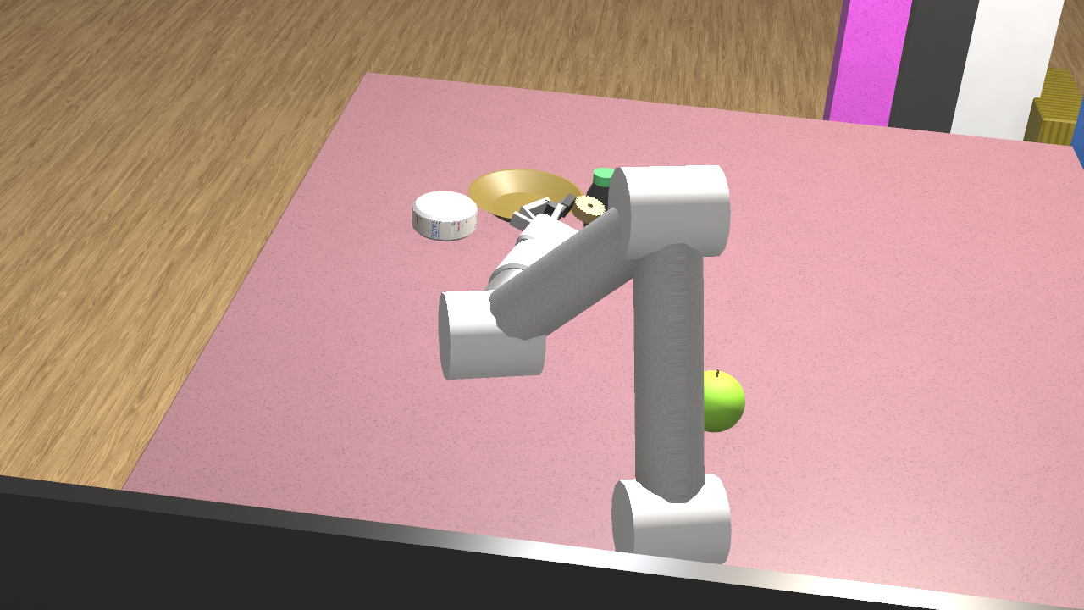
Depth of the can at pixel (445, 216) from the viewer? (Unit: meters) 1.95 m
depth from camera for the plate at pixel (518, 191)
(Unit: meters) 2.10 m
Please determine how far apart the can at pixel (445, 216) and the surface at (417, 430) are. (Unit: meters) 0.43 m
Which object has the greater depth, the surface at (725, 164) or the gear at pixel (587, 208)? the surface at (725, 164)
